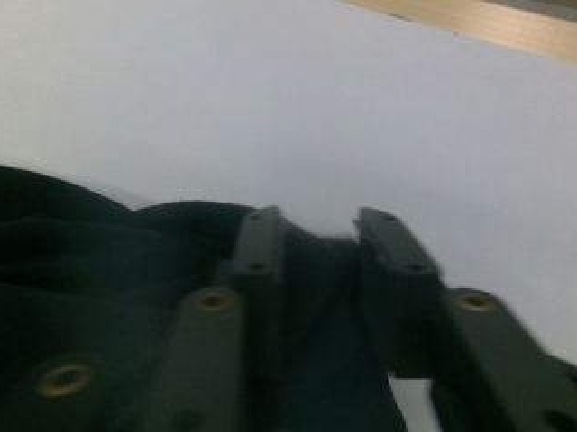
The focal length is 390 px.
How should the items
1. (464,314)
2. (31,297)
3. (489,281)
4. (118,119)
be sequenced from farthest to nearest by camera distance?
(118,119)
(489,281)
(31,297)
(464,314)

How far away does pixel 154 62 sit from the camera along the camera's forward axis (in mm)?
228

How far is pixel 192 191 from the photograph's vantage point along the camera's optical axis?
173mm

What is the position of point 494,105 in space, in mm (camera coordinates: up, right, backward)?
(60, 113, -214)

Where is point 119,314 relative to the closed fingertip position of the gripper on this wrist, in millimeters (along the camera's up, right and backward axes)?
(-24, -59, -7)

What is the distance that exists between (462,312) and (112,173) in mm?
161

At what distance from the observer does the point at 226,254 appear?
5.82 inches

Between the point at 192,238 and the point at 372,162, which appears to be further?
the point at 372,162

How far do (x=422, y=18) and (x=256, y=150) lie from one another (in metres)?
0.210

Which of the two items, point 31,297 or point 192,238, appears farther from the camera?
point 192,238

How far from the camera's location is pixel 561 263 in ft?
0.518

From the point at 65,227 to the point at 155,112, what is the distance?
0.079 metres

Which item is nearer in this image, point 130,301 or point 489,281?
point 130,301

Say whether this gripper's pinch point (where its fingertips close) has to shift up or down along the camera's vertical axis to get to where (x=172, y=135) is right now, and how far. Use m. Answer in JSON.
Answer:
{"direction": "up", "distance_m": 0.046}

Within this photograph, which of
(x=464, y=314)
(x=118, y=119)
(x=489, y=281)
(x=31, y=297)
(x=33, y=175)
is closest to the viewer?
(x=464, y=314)

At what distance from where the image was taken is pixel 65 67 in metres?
0.223

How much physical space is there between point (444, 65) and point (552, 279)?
0.461 ft

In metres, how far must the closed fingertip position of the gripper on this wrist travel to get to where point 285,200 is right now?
0.062

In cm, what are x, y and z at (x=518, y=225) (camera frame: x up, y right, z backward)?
(-0.4, 9.8, -16.8)

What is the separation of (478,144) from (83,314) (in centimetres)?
18.7

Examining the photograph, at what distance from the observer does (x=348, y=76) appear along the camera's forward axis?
225mm

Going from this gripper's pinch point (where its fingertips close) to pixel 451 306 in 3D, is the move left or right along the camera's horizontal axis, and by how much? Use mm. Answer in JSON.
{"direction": "right", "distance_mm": 21}

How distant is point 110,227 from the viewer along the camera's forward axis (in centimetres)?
15.3

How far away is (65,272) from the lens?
0.138m

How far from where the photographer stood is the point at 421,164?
0.187m

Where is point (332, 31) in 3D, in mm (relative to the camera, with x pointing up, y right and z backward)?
(119, 28, -252)

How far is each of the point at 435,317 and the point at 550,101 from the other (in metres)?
0.204
